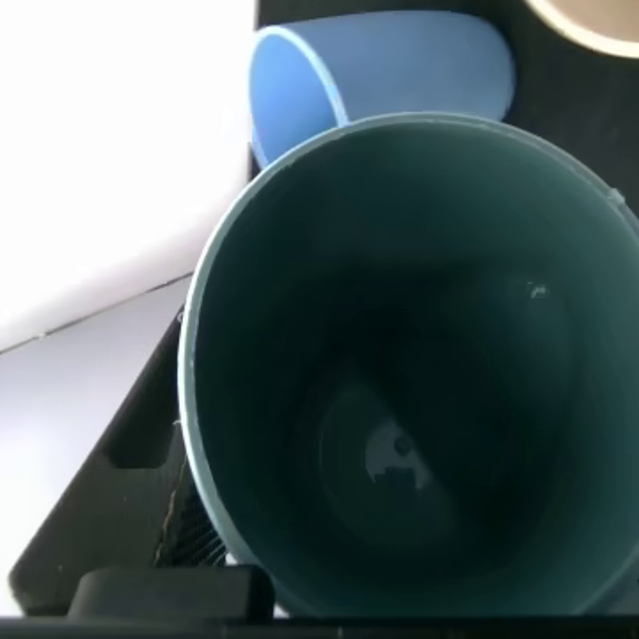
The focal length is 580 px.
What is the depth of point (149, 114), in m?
0.44
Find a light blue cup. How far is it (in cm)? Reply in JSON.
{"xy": [348, 68], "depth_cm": 20.3}
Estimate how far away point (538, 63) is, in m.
0.24
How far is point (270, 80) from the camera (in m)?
0.25
